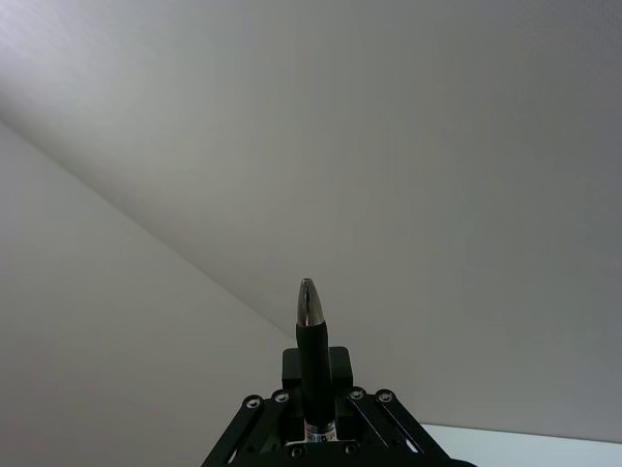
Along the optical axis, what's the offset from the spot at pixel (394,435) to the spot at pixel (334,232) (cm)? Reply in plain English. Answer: Looks like 29.6 cm.
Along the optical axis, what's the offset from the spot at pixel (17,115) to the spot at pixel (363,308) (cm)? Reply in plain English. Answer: Looks like -20.6 cm.
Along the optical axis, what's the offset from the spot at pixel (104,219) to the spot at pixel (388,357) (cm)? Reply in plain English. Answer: Looks like -19.6 cm.
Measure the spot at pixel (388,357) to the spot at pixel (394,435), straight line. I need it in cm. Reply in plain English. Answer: That's roughly 48.8 cm.
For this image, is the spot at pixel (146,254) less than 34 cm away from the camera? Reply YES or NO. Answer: NO
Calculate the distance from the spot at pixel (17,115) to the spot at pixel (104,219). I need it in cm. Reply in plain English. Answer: Roughly 23.2 cm.
